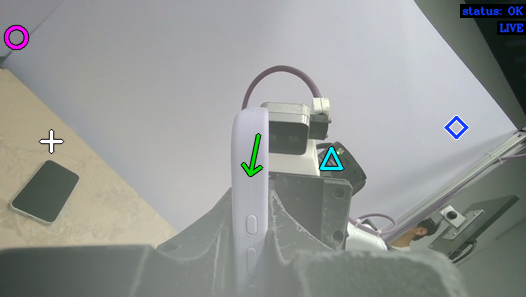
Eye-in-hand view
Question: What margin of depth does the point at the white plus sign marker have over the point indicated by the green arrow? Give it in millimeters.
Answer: 513

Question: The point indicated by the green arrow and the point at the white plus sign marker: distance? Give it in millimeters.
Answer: 706

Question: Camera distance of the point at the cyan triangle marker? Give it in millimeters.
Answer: 334

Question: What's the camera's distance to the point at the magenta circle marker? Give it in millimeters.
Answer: 645

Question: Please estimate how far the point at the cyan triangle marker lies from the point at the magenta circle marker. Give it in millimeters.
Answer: 812

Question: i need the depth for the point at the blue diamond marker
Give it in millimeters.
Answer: 742

